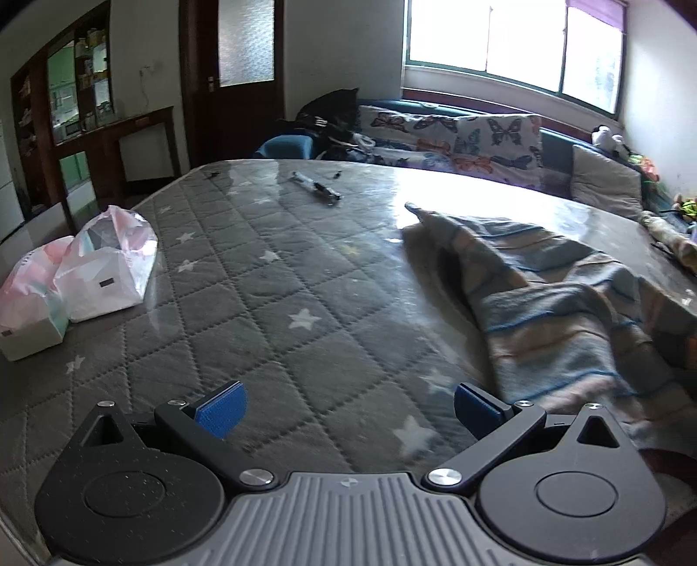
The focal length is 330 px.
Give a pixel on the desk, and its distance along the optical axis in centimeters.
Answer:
(270, 279), 30.7 centimeters

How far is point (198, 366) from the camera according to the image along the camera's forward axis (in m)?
0.22

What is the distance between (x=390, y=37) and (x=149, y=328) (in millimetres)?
1820

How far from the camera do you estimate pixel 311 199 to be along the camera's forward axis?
466 millimetres

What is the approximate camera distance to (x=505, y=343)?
233mm

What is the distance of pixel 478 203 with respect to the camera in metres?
0.51

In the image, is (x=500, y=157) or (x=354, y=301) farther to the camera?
(x=500, y=157)

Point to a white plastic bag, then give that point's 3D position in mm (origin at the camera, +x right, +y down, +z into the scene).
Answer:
[104,266], at (-216, -37, 222)

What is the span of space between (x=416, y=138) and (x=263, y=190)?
4.350 ft

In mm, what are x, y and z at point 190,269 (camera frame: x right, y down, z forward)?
(-172, -42, 316)

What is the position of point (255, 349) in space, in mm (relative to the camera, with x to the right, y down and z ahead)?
(-73, 31, 238)

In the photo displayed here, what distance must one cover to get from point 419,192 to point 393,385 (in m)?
0.40

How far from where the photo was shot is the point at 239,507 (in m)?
0.05

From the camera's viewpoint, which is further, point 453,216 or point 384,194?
point 384,194

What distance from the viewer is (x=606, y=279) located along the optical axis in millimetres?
258

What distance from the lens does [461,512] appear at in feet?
0.17

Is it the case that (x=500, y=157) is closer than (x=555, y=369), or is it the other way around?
(x=555, y=369)

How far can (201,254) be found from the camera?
0.34 meters

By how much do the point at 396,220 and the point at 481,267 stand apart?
15.5 centimetres
